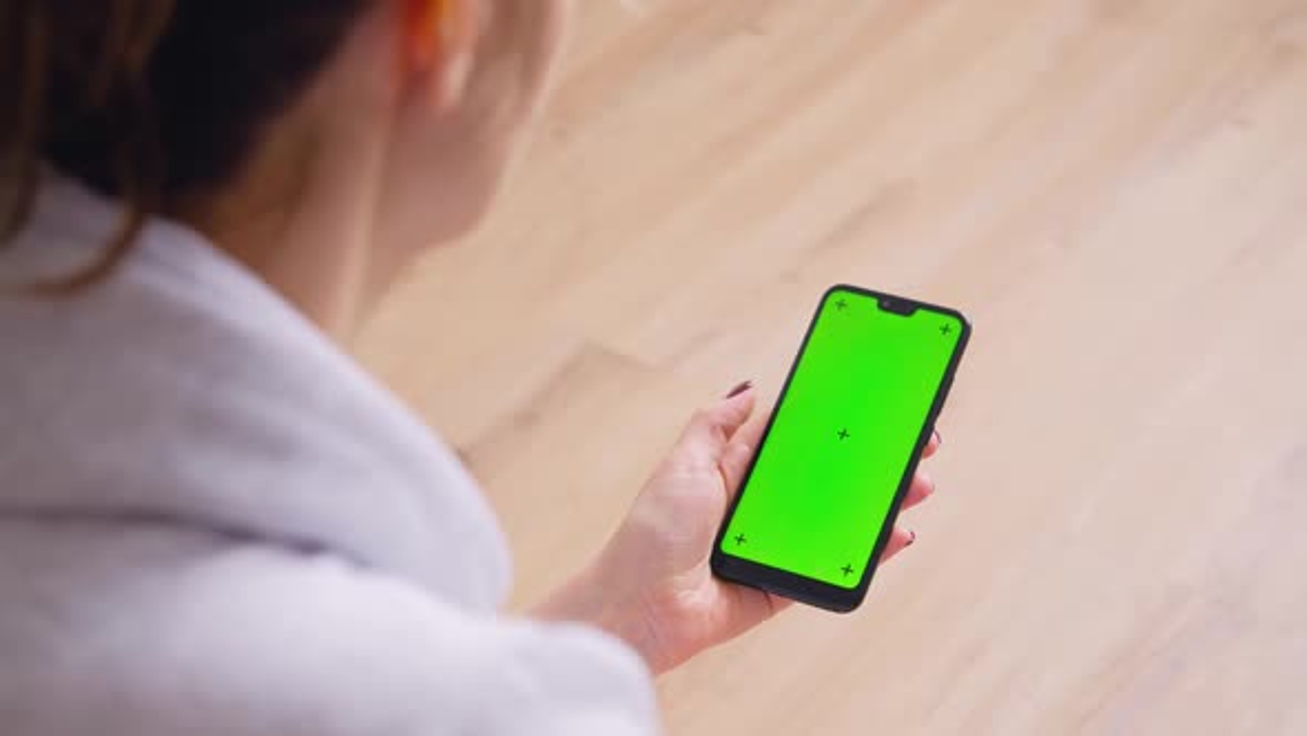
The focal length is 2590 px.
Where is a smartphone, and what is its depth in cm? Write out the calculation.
Position in the image: (840, 448)
Opposite edges: (774, 590), (911, 300)
Span in the image = sqrt((911 - 774)^2 + (590 - 300)^2) = 321 px
Real span ≈ 14.2 cm
Distance = focal length * real span / span in the image = 2590 * 14.2 / 321 = 114.6 cm
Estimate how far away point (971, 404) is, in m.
1.338
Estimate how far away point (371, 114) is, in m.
0.731
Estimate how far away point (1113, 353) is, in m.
1.354
